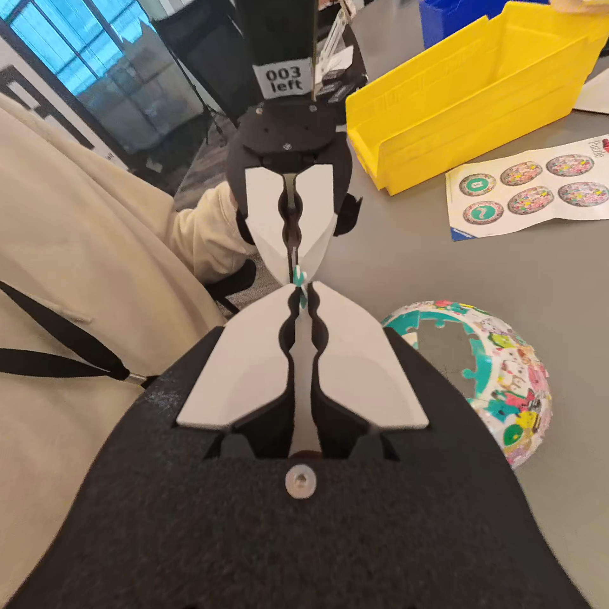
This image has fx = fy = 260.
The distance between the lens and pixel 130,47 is 3329 mm.
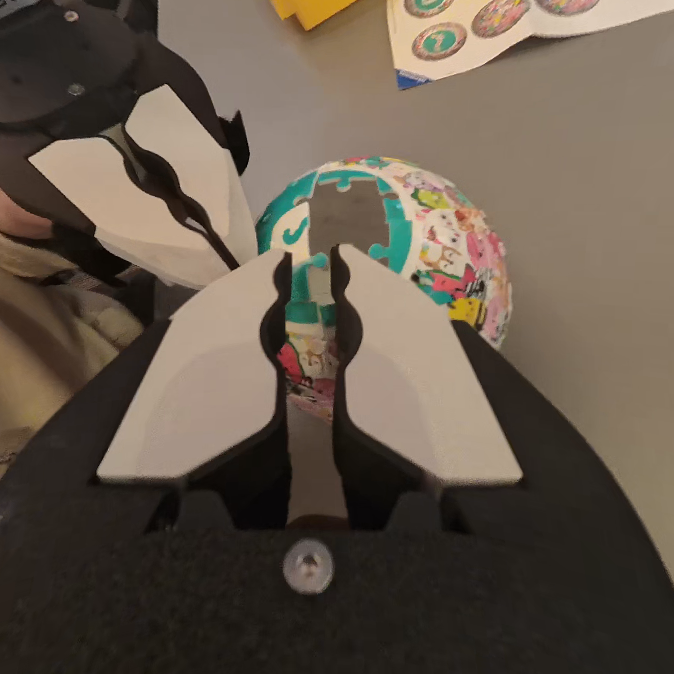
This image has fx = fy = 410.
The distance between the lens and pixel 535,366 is 240 mm.
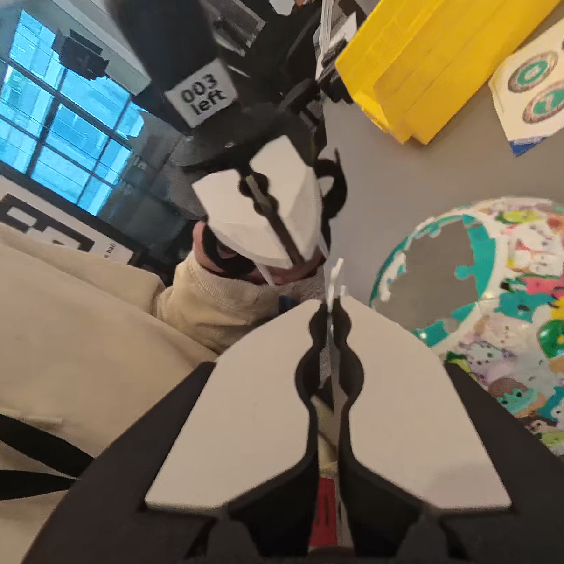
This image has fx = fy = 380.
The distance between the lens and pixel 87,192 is 5035 mm.
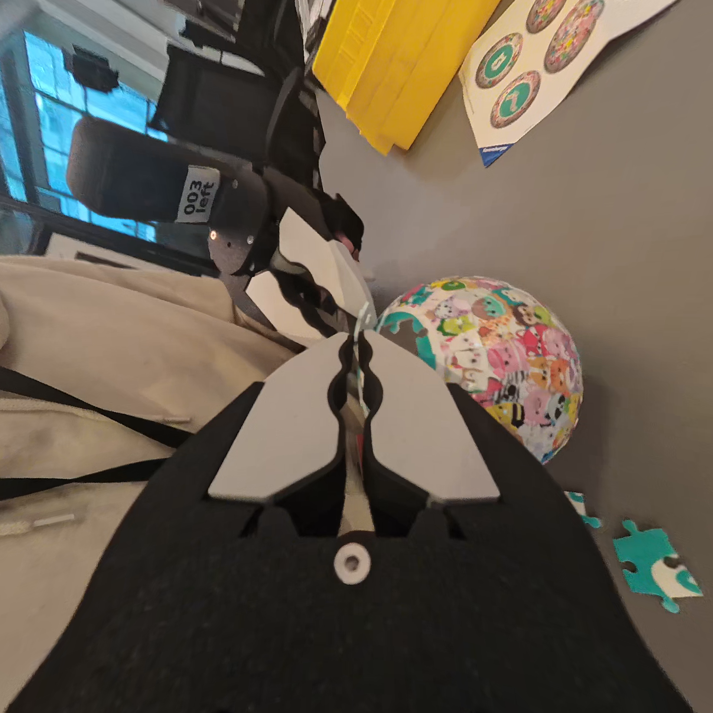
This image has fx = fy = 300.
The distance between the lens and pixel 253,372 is 368 mm.
